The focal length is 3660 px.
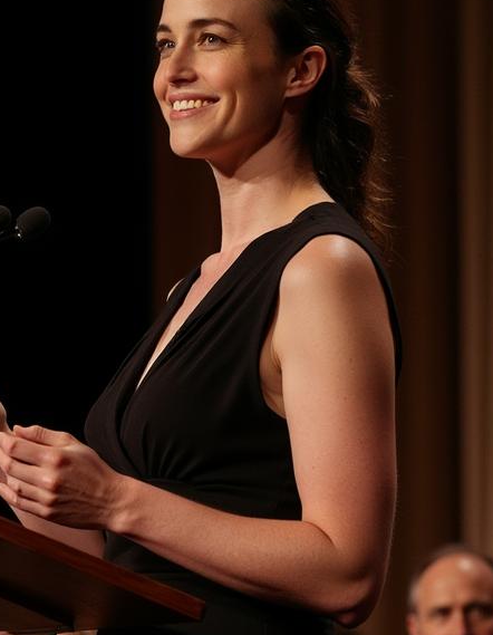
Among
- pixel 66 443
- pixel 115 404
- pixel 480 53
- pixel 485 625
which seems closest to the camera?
pixel 66 443

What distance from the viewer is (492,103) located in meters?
13.0

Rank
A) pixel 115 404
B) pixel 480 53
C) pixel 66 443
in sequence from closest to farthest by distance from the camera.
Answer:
1. pixel 66 443
2. pixel 115 404
3. pixel 480 53

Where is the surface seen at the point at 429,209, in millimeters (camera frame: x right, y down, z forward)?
(664, -391, 13257)

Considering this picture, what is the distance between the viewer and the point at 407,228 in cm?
1325

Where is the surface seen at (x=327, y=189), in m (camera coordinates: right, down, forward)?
(0.09, -0.14, 3.93)

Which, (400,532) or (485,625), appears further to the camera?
(400,532)

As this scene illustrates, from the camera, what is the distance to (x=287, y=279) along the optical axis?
137 inches

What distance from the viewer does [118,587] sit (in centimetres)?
307

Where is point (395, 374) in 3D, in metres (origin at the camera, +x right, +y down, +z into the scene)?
(0.14, 0.06, 3.54)

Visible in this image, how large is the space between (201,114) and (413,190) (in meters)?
9.46

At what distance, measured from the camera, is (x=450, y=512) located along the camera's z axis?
13206mm

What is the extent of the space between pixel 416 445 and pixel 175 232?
66.2 inches

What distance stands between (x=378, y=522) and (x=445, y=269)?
392 inches

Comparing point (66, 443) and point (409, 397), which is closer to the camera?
point (66, 443)

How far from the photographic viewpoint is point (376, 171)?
409 cm

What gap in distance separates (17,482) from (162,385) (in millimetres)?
430

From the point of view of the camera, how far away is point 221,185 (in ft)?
12.9

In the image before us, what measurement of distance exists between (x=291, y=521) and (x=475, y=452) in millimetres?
9554

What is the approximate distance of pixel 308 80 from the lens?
3894 millimetres

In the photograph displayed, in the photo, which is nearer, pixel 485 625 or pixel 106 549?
pixel 106 549

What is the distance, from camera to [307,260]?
3476mm

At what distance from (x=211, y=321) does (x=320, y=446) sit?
12.7 inches
